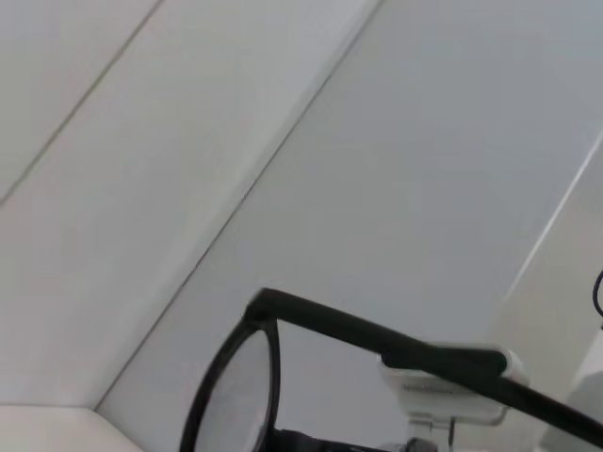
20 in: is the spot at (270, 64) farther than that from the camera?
yes

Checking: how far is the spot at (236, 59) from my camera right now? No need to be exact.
25 in

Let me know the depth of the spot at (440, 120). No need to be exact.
33 in

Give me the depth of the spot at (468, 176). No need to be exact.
32 in

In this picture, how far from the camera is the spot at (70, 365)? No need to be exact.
27 in

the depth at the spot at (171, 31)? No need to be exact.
21 in

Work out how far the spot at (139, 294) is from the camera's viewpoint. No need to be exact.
29 in

